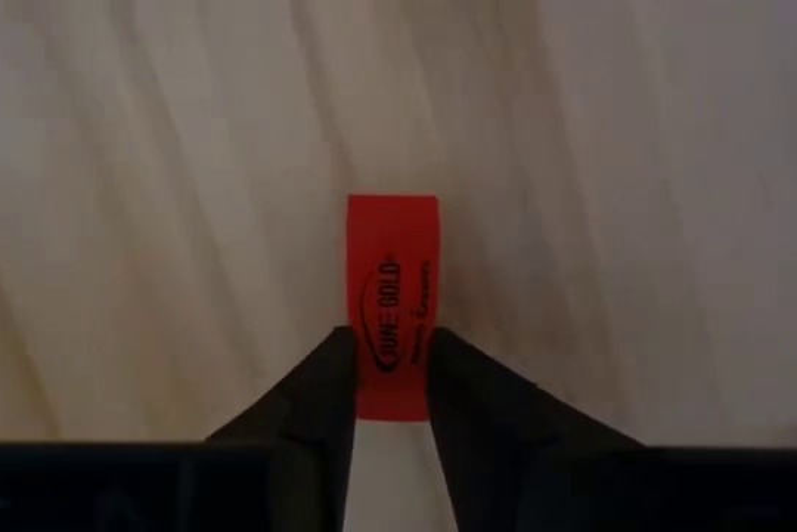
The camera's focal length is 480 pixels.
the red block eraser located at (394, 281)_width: 1.8 cm.
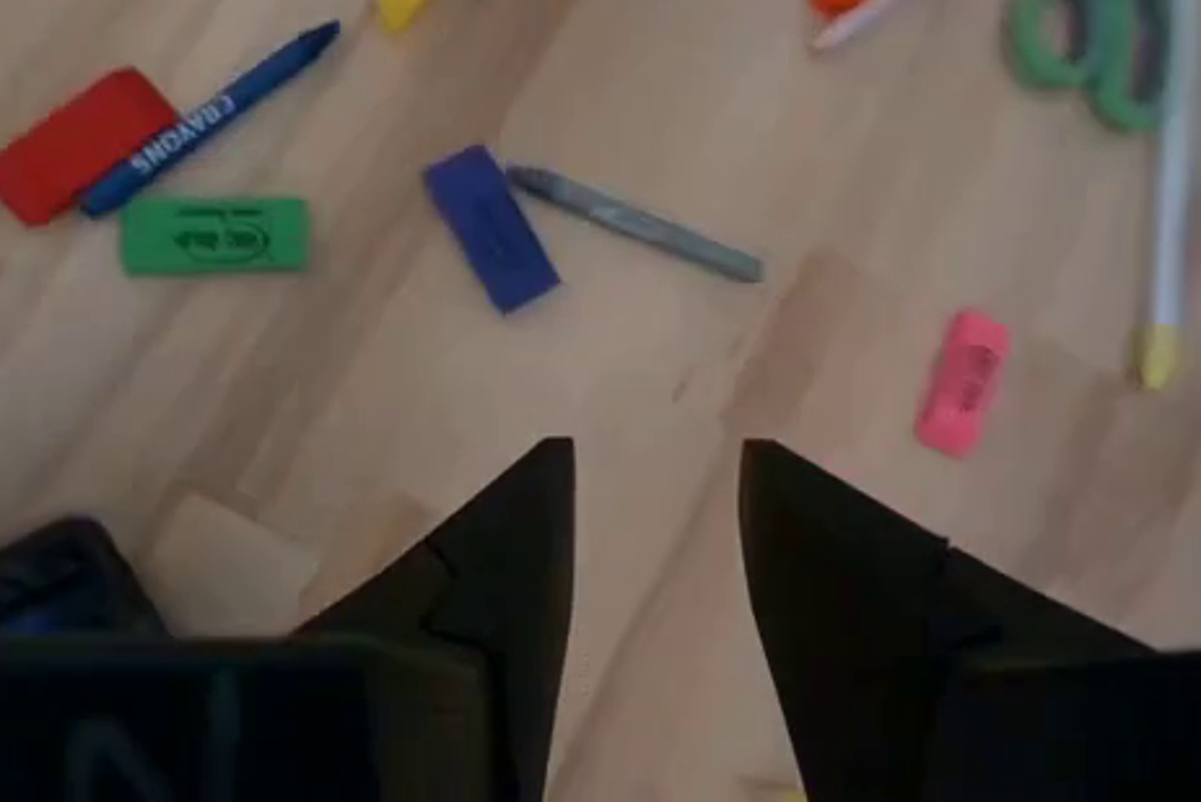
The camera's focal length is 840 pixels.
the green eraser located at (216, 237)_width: 2.1 cm.
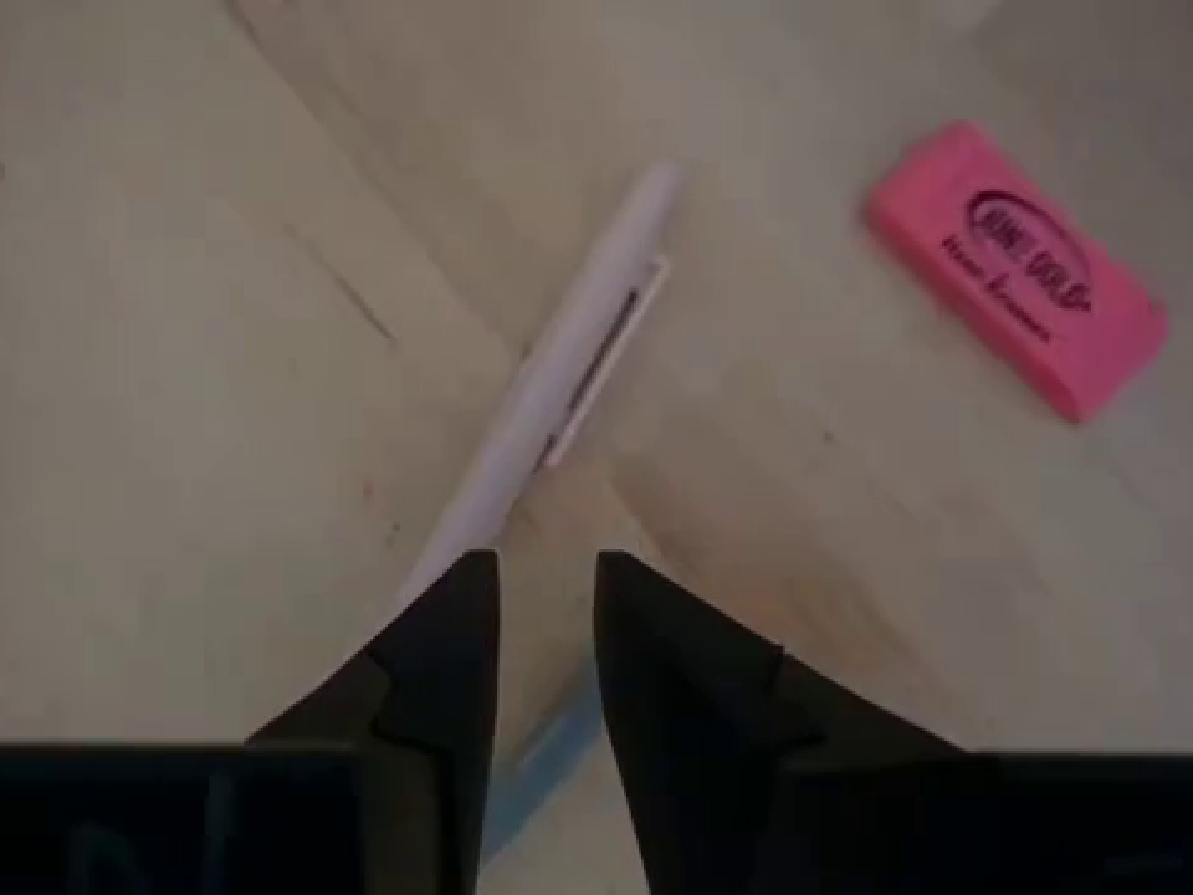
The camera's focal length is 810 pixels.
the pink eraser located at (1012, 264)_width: 2.1 cm.
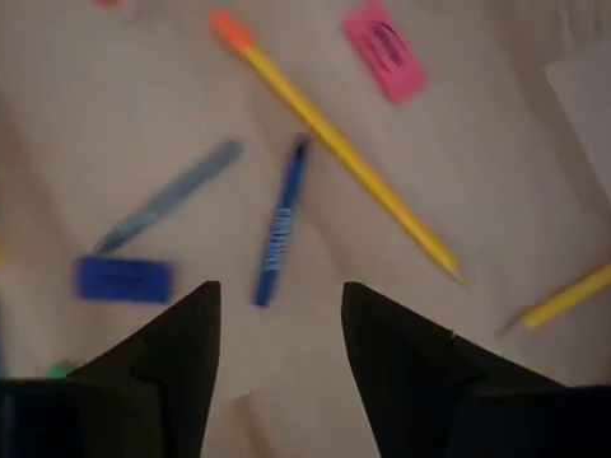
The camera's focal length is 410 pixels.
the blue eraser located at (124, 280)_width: 2.0 cm.
